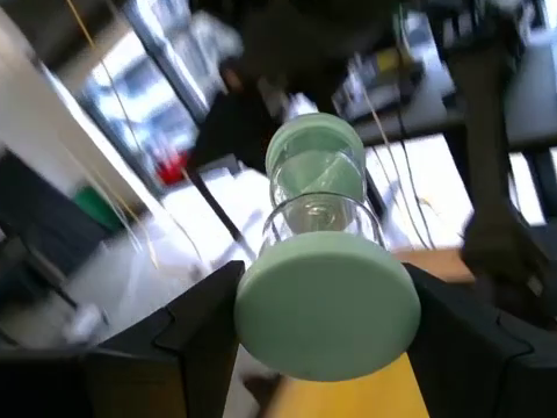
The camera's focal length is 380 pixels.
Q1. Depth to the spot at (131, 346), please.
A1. 59 millimeters

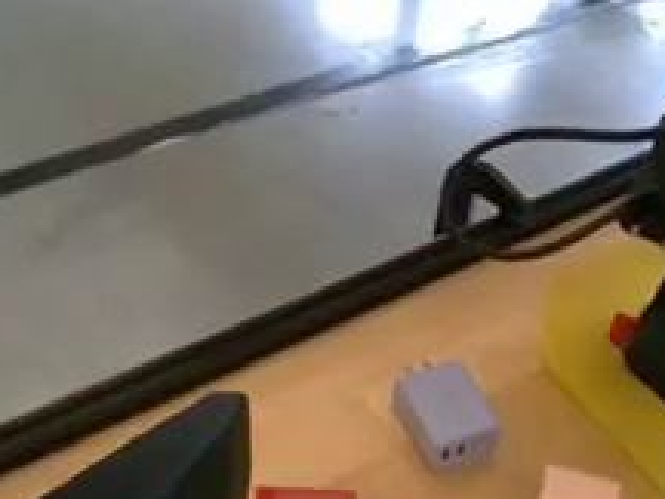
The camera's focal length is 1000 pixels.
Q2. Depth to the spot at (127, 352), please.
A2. 1728 millimeters

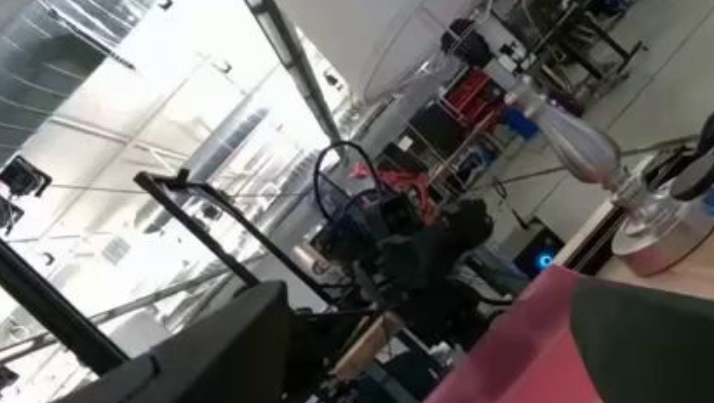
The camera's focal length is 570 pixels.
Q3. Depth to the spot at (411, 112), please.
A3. 4734 millimeters

